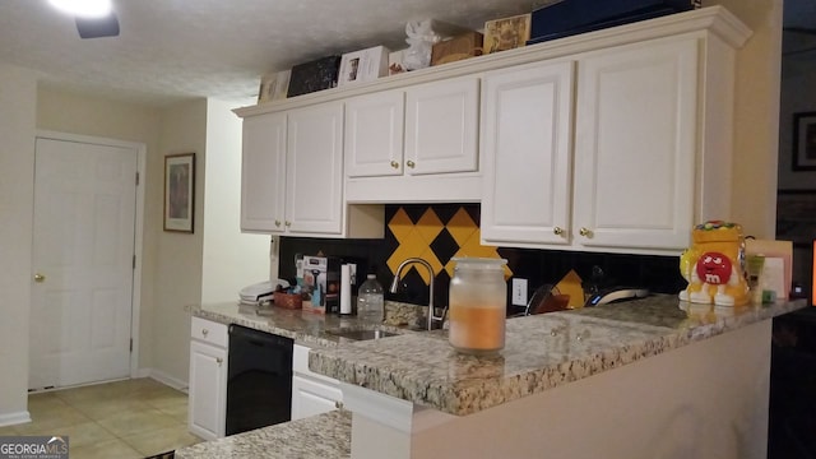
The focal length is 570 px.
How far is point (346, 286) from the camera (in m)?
3.396
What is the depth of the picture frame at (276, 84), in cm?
368.8
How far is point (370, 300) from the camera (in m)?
3.264
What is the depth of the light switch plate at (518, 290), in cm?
277.7
